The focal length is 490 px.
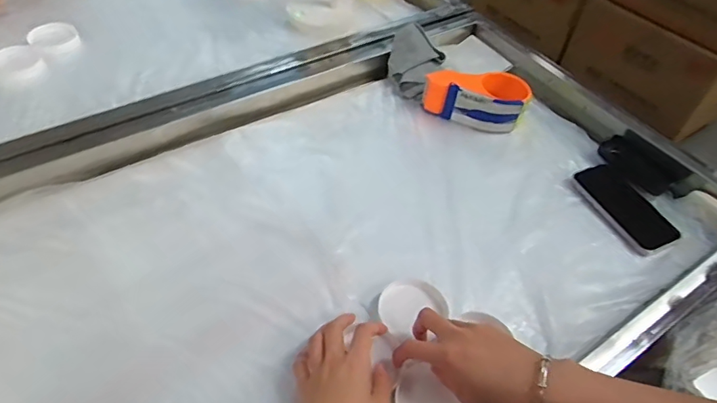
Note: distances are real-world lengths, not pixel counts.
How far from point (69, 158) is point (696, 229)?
82.5 cm

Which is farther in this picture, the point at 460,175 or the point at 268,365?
the point at 460,175

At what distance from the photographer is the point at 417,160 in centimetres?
69.8

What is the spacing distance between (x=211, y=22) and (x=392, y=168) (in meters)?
0.495

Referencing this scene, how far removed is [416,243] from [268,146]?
0.266 m

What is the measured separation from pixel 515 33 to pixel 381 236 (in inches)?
76.57

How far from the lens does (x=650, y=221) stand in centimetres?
66.0

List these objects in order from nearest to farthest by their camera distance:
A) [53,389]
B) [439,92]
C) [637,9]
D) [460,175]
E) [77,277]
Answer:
[53,389] < [77,277] < [460,175] < [439,92] < [637,9]

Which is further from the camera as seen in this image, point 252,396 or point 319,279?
point 319,279

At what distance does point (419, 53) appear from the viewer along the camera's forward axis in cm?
83.3

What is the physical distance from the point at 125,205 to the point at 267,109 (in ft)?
0.874

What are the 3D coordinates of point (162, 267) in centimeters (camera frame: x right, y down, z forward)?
(-22.6, 7.6, 56.7)

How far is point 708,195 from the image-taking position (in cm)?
67.9

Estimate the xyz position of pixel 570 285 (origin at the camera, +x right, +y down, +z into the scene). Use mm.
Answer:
(257, 101, 596)

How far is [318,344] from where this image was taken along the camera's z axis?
0.483m

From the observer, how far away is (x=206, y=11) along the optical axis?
949 millimetres

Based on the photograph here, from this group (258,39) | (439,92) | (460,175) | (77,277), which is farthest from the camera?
(258,39)

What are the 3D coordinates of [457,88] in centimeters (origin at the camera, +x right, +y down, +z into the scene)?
(15.2, -17.2, 75.3)

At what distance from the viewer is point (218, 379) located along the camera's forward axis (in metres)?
0.496

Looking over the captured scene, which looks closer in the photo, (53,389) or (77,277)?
(53,389)

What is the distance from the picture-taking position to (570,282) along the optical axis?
599mm

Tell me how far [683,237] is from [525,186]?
0.208 m

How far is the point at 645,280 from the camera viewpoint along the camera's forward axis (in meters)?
0.607
